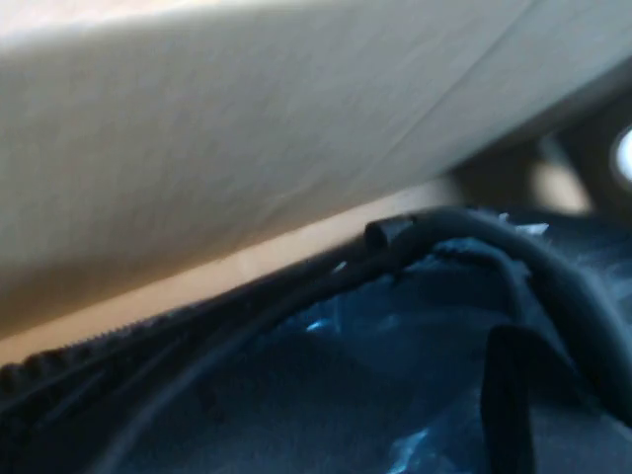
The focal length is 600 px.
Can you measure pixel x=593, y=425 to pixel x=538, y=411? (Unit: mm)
7 millimeters
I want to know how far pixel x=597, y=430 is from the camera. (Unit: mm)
75 millimeters
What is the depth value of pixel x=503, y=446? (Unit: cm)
10.1 centimeters
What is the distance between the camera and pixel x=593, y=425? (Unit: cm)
7.6 centimeters
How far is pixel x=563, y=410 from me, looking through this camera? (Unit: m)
0.080 meters
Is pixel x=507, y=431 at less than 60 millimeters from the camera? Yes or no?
no
